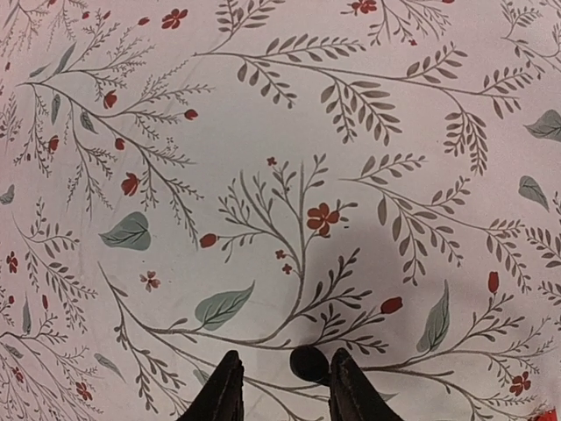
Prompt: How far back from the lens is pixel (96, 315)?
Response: ~5.4 inches.

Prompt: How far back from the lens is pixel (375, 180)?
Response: ~4.8 inches.

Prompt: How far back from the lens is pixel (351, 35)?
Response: ~5.0 inches.

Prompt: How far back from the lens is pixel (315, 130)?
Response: ~5.0 inches.

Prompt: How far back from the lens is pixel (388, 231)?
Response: ~4.7 inches.

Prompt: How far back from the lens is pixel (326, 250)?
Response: ~4.8 inches.

